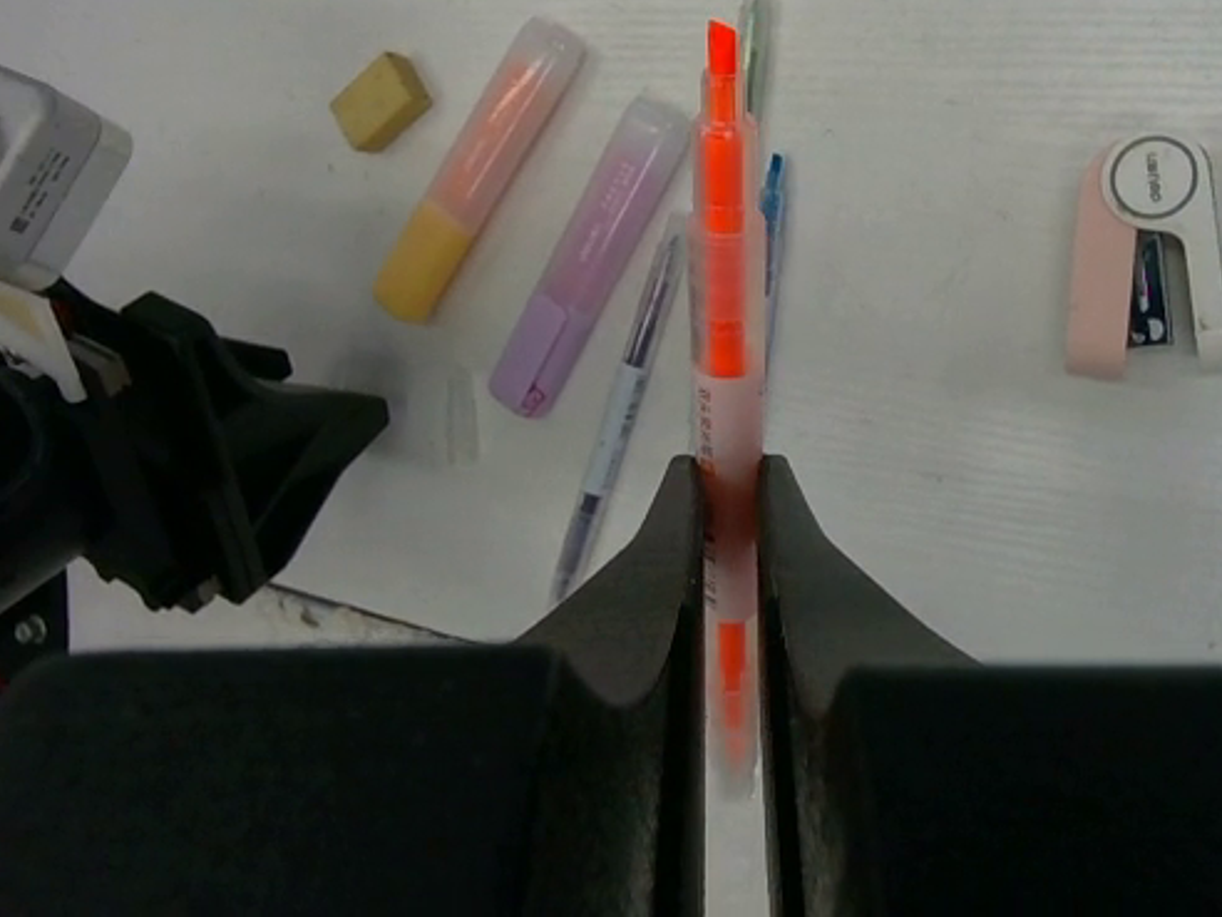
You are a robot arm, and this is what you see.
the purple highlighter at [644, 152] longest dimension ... 11.6 centimeters.
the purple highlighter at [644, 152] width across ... 2.3 centimeters.
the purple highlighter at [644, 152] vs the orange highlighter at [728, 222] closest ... The orange highlighter.
